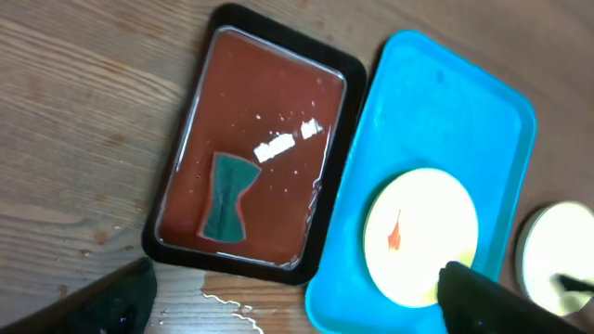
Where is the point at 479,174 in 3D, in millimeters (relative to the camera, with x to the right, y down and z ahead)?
(279, 11, 462)

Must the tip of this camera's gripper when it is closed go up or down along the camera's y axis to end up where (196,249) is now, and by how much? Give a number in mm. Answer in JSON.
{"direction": "down", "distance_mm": 56}

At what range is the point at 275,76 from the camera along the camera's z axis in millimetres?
357

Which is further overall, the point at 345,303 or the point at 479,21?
the point at 479,21

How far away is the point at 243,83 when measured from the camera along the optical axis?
34.6cm

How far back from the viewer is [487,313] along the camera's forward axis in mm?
71

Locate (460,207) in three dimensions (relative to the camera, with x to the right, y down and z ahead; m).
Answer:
(0.241, 0.059, 0.444)

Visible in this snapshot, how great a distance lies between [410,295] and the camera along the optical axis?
0.418m

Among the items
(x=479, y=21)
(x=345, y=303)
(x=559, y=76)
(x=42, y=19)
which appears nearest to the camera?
(x=42, y=19)

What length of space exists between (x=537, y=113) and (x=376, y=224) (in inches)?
14.29

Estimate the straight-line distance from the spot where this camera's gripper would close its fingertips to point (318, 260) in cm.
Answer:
26.4

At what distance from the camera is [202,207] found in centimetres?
33.3

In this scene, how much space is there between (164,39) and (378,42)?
268 mm

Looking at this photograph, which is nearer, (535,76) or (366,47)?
(366,47)

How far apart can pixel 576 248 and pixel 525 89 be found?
0.956 ft

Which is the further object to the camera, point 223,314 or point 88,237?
point 223,314

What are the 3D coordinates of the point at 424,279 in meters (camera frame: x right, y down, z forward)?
(0.181, 0.160, 0.428)

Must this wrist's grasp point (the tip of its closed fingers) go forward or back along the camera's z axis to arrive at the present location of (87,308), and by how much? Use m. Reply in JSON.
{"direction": "back", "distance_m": 0.030}

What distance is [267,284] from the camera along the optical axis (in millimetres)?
360

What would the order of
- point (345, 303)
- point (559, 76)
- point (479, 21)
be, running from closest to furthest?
point (345, 303)
point (479, 21)
point (559, 76)

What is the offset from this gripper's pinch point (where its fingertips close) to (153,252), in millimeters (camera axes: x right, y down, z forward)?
(-144, 52, 206)

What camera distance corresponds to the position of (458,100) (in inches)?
17.59

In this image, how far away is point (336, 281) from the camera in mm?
387

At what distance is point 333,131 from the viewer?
1.257 feet

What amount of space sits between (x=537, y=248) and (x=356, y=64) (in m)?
0.435

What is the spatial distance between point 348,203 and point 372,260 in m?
0.083

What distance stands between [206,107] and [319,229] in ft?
0.634
